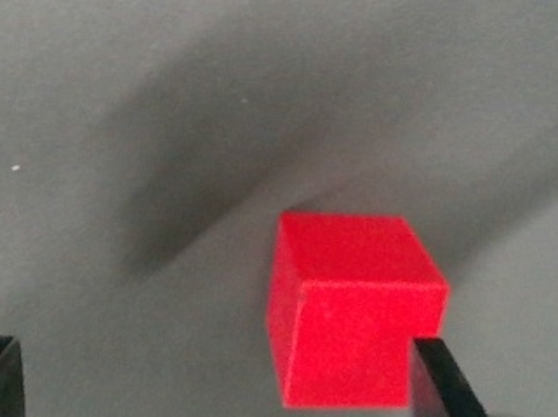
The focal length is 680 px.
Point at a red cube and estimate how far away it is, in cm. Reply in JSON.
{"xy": [350, 306], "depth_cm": 14.6}
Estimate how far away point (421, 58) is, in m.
0.168
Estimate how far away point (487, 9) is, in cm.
16.6
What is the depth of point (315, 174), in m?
0.175
